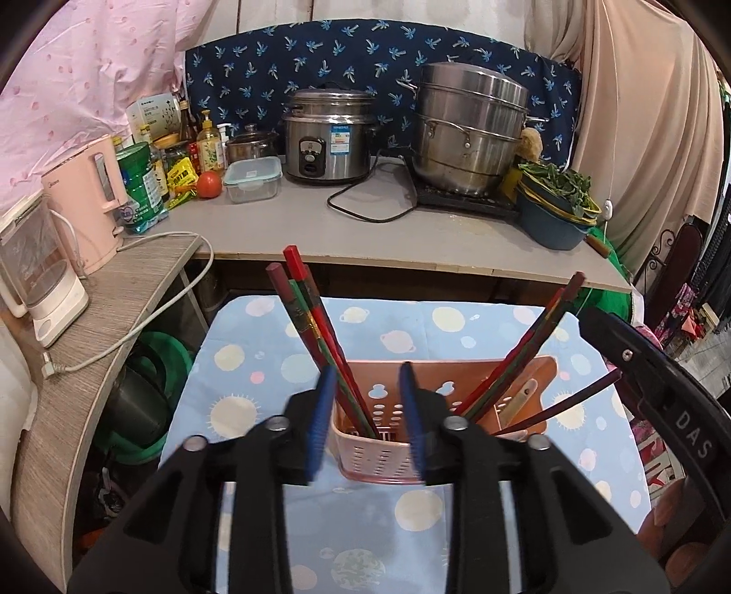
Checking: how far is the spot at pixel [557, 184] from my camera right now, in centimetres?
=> 49.1
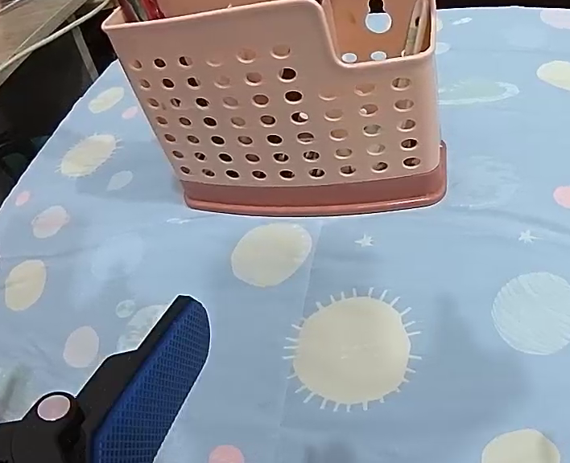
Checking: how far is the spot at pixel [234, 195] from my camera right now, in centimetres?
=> 33.2
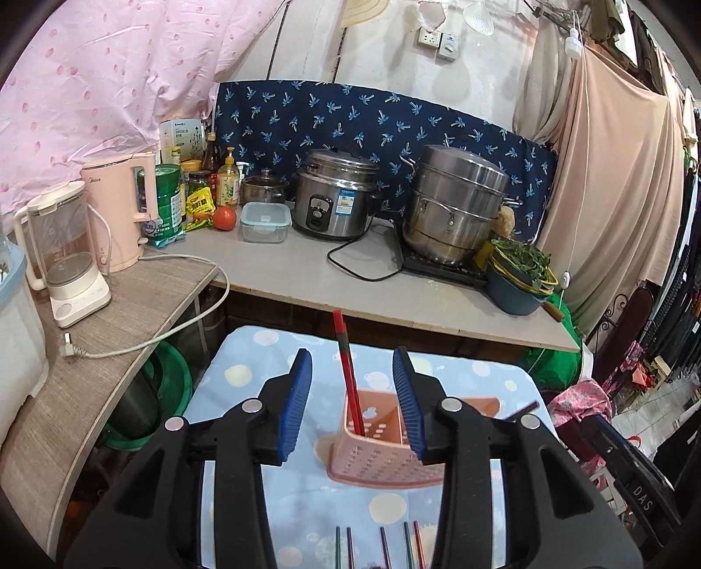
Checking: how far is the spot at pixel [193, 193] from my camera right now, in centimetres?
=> 73.9
